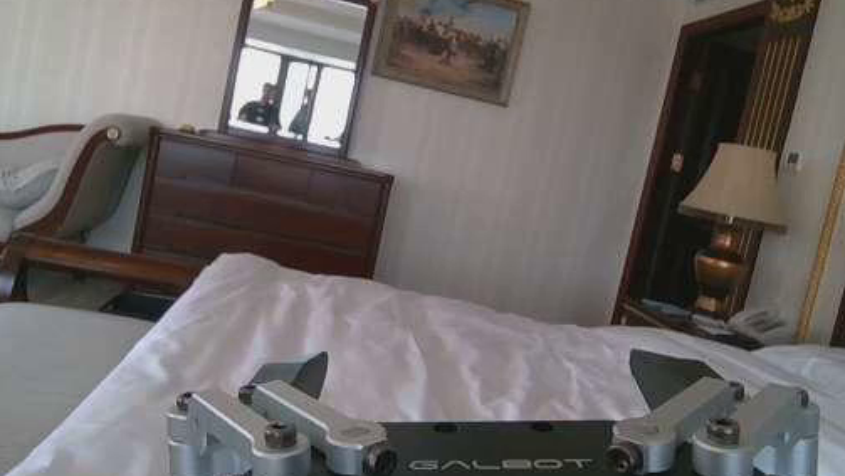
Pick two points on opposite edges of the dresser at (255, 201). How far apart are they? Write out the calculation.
Real size ≈ 112.6 cm
Opposite edges: (144, 189), (383, 215)
Size in pixels = sqrt((383 - 144)^2 + (215 - 189)^2) = 240 px
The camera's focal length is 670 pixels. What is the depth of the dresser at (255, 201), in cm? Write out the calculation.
Depth = focal length * real size / size in pixels = 670 * 112.6 / 240 = 314.3 cm
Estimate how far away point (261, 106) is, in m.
3.551
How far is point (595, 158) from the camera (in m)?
3.985
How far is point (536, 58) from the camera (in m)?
3.851
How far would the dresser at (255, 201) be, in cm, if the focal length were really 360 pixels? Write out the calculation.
Depth = focal length * real size / size in pixels = 360 * 112.6 / 240 = 168.9 cm
